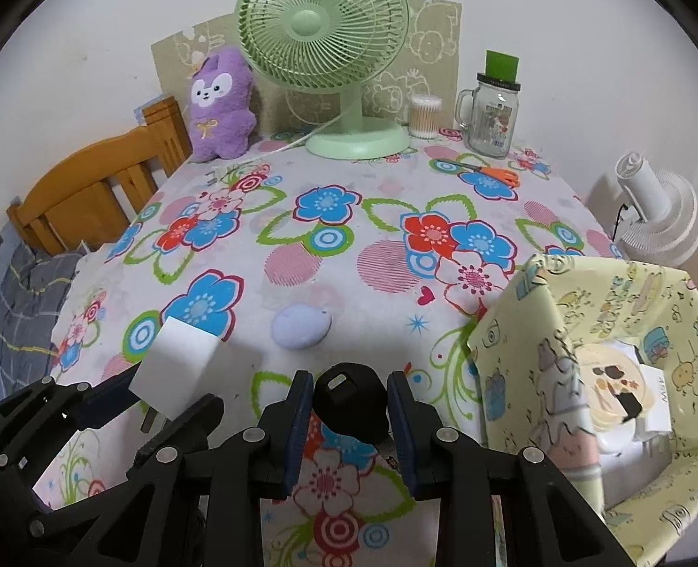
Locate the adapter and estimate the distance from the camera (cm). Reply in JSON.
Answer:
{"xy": [178, 362], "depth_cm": 11.4}

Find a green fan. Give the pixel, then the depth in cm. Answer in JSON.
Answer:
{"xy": [347, 80], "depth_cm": 29.9}

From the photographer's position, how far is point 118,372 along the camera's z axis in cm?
19.0

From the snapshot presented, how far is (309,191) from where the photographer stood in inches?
13.44

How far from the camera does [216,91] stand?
376 millimetres

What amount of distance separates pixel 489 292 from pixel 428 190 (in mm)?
162

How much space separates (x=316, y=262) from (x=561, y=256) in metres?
0.195

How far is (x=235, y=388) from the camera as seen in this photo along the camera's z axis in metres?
0.182

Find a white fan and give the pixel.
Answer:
(657,216)

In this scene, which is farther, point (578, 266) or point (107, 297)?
point (107, 297)

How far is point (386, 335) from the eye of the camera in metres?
0.205

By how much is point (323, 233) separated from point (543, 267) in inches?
8.34

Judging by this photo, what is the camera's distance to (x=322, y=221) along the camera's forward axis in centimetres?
30.0

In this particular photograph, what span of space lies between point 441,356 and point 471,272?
0.090 metres

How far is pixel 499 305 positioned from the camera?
140 mm

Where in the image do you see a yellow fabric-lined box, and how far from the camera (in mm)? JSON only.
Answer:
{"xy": [516, 324], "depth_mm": 121}

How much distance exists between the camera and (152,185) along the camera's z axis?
0.567 metres

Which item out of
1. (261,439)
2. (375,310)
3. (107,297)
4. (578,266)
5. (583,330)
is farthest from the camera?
(107,297)

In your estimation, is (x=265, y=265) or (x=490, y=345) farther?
(x=265, y=265)

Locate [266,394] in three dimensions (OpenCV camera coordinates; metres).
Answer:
(-0.056, 0.074, 0.179)

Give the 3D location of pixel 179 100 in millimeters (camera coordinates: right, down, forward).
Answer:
(-352, -394, 440)
